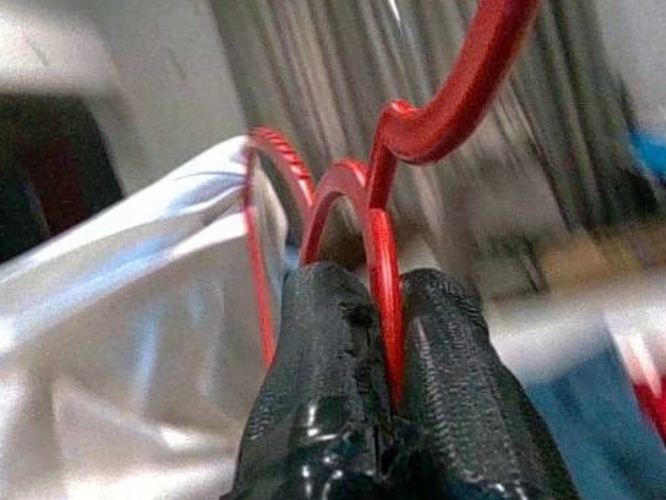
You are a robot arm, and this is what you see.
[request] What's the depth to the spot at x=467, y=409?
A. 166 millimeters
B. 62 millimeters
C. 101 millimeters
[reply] B. 62 millimeters
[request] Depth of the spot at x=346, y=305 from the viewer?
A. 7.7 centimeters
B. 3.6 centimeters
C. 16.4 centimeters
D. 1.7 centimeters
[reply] A. 7.7 centimeters
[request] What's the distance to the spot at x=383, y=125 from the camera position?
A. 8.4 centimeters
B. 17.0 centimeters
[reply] A. 8.4 centimeters
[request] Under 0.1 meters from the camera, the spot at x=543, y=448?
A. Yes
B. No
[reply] A. Yes
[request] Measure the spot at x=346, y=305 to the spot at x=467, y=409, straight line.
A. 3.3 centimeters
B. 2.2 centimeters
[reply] B. 2.2 centimeters
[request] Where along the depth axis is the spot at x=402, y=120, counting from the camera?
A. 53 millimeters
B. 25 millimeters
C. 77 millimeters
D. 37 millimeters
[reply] C. 77 millimeters
